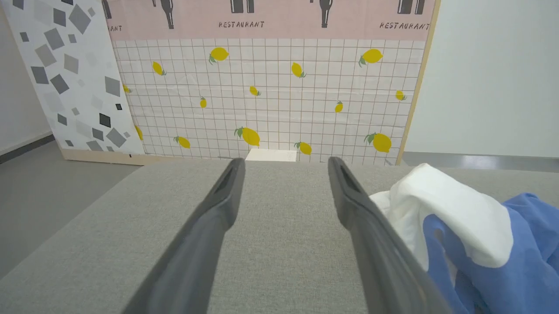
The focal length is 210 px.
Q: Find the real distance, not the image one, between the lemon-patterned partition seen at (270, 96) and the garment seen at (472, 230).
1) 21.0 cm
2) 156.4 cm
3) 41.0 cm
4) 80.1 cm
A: 4)
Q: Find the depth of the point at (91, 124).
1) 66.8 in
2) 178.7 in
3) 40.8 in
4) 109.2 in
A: 3)
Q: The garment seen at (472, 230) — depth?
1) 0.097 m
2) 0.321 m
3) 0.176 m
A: 3)
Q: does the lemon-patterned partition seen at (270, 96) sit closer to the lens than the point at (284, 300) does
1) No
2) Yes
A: 1)
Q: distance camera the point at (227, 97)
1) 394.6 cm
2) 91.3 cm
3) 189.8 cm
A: 2)
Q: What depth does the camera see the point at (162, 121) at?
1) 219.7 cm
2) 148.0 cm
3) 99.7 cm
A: 3)
